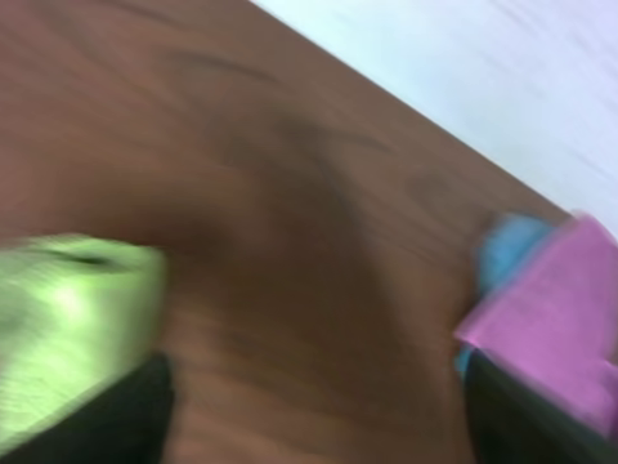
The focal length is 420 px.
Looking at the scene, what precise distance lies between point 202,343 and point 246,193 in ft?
0.361

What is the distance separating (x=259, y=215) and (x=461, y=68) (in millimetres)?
254

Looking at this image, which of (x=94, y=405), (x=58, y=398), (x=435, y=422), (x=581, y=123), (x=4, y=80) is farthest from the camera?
(x=581, y=123)

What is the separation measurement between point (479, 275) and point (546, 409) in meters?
0.372

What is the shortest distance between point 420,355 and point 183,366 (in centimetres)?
19.4

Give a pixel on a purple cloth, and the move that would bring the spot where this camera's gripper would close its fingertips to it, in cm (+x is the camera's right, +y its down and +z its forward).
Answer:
(554, 316), offset (21.4, 3.9, 26.6)

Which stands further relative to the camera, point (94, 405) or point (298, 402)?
point (298, 402)

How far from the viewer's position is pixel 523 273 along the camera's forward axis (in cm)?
36.8

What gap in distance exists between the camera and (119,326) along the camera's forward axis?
0.238m

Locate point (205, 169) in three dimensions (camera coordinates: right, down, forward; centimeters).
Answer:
(-7.3, -4.4, 29.7)

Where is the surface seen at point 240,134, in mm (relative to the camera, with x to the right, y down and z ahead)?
(-53, -74, 320)

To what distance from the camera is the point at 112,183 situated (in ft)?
0.861

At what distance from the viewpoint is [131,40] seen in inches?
11.65

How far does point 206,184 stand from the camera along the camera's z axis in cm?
29.4

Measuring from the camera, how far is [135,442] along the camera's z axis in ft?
0.255

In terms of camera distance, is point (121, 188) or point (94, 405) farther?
point (121, 188)

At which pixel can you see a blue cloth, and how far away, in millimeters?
(509, 251), 396 millimeters

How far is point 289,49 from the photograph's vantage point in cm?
37.1

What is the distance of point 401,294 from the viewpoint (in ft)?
1.165
